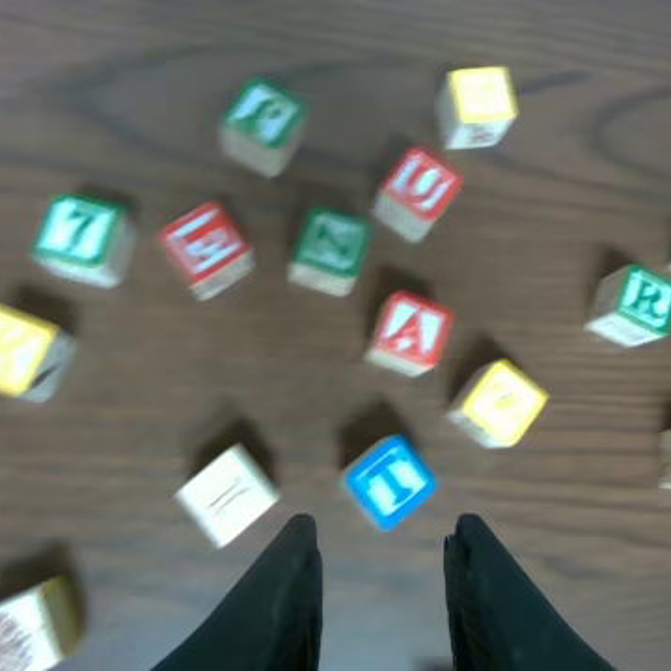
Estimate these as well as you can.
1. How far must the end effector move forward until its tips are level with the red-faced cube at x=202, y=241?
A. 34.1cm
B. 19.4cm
B
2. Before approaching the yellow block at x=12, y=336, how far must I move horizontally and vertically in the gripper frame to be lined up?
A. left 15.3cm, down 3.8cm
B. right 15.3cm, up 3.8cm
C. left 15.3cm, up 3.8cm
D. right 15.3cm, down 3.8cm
A
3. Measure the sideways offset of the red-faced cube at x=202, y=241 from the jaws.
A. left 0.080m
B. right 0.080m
A
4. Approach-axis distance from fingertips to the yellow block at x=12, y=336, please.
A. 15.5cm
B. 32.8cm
A
